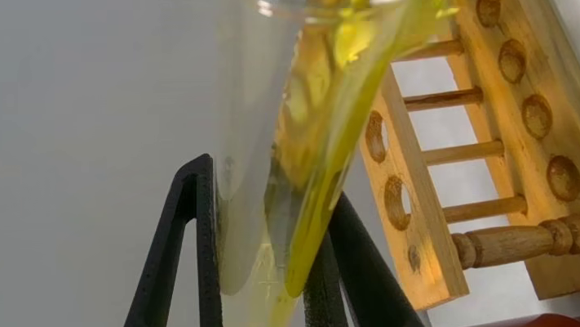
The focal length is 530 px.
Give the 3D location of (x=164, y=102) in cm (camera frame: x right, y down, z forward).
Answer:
(-11.2, -5.4, 45.8)

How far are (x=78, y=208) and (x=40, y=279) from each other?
6.5cm

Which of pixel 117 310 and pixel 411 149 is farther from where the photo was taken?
pixel 117 310

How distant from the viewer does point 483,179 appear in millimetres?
316

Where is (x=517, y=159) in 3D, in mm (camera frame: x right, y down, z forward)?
(106, -1, 270)

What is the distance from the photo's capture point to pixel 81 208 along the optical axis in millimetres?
415

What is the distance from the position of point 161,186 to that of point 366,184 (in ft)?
0.56

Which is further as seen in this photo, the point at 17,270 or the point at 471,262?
the point at 17,270

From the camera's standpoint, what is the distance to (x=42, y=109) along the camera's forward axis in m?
0.44

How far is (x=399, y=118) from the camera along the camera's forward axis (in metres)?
0.22

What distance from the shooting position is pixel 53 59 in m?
0.46

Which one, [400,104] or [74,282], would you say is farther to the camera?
[74,282]

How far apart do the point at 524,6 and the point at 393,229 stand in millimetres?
116

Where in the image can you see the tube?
[310, 107]

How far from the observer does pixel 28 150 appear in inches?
16.81

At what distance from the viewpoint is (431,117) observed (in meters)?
0.36

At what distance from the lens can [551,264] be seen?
257 millimetres

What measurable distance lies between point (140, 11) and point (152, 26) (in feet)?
0.07
